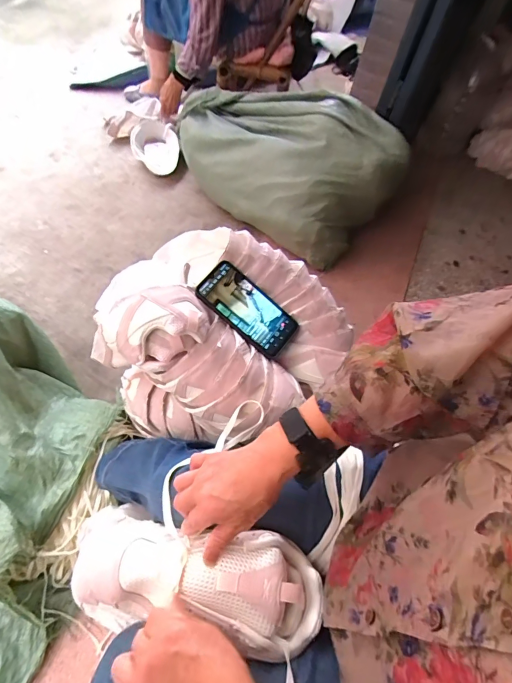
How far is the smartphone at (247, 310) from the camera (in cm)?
58.8
